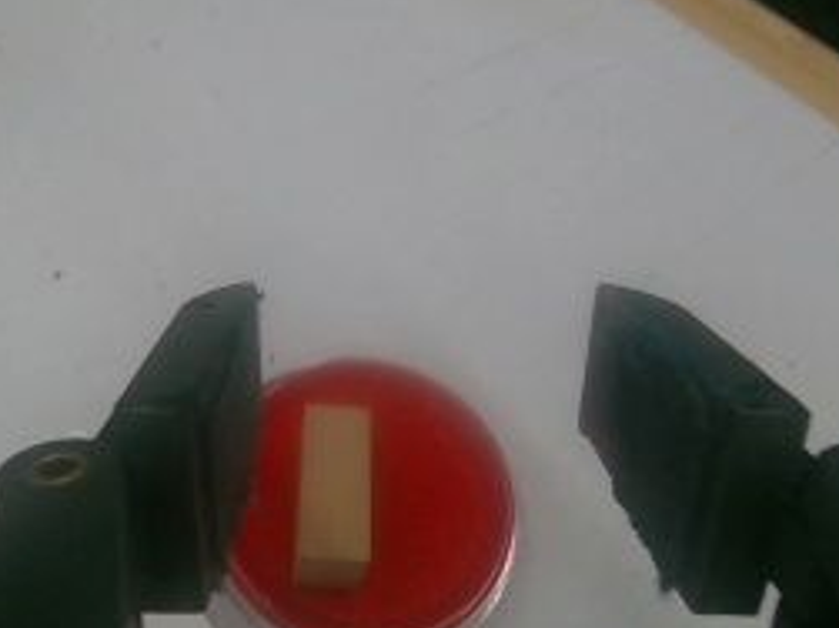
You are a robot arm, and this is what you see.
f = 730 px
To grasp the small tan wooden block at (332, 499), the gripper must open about 0.016 metres.
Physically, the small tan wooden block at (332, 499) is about 0.039 metres in length.
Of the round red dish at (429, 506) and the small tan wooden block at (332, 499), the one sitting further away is the round red dish.
